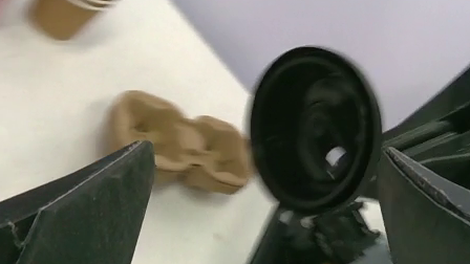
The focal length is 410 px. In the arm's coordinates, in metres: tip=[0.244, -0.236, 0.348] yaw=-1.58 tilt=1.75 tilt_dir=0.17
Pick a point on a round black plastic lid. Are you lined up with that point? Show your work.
Round black plastic lid: at (316, 132)
Going straight down, the gripper lands: below the picture
Gap right in the picture ≈ 0.048 m
Gap up in the picture ≈ 0.064 m
Picture right, in the arm's axes = (cos(yaw), sin(yaw)) = (cos(-1.58), sin(-1.58)) = (-0.009, -1.000)
Picture up, in the arm's axes = (-sin(yaw), cos(yaw)) = (1.000, -0.009)
Move = gap right * picture right + gap up * picture up = 0.048 * (-0.009, -1.000) + 0.064 * (1.000, -0.009) = (0.064, -0.049) m
Target = tip + move = (0.244, -0.236) + (0.064, -0.049) = (0.308, -0.285) m
Length of the move = sqrt(0.064^2 + (-0.049)^2) = 0.081 m
Lined up (within 0.02 m)? 0.081 >= 0.02, so no
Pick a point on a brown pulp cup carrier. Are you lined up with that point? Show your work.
Brown pulp cup carrier: at (201, 151)
Going straight down, the gripper lands: below the picture
Gap right in the picture ≈ 0.113 m
Gap up in the picture ≈ 0.286 m
Picture right, in the arm's axes = (cos(yaw), sin(yaw)) = (cos(-1.58), sin(-1.58)) = (-0.009, -1.000)
Picture up, in the arm's axes = (-sin(yaw), cos(yaw)) = (1.000, -0.009)
Move = gap right * picture right + gap up * picture up = 0.113 * (-0.009, -1.000) + 0.286 * (1.000, -0.009) = (0.285, -0.116) m
Target = tip + move = (0.244, -0.236) + (0.285, -0.116) = (0.529, -0.352) m
Length of the move = sqrt(0.285^2 + (-0.116)^2) = 0.308 m
Lined up (within 0.02 m)? 0.308 >= 0.02, so no
